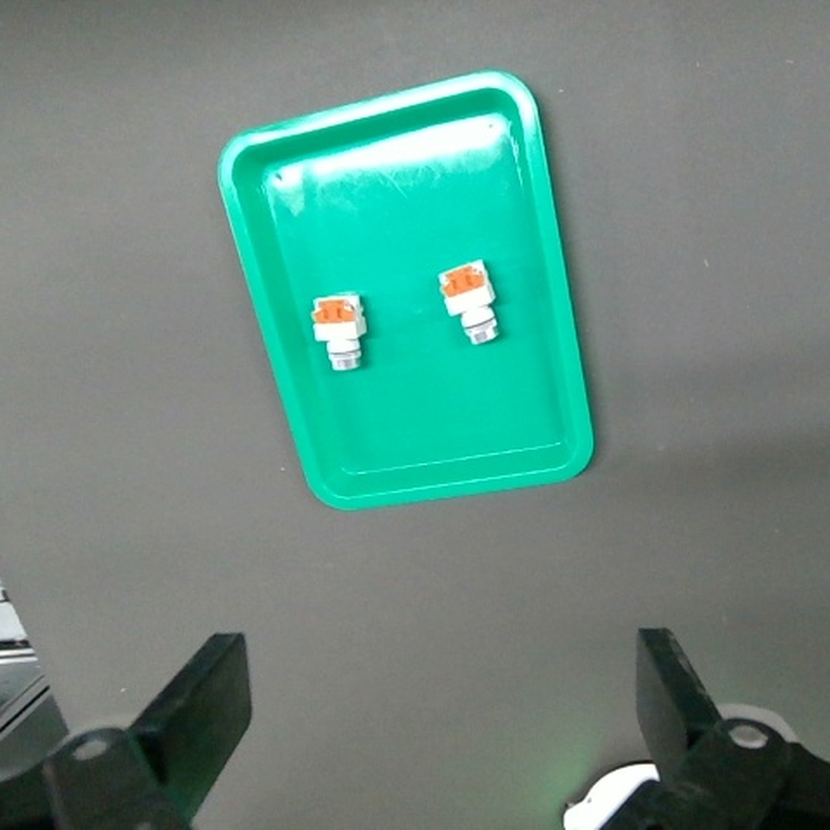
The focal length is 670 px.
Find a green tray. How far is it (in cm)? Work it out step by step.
Pixel: (369, 197)
Edges: (371, 101), (439, 497)
Span in the image = sqrt((439 - 371)**2 + (497 - 101)**2) = 402 px
Physical span ~ 33.1 cm
Depth = focal length * physical span / span in the image = 670 * 33.1 / 402 = 55.2 cm
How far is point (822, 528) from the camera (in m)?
0.59
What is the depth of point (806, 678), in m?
0.64
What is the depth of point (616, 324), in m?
0.56
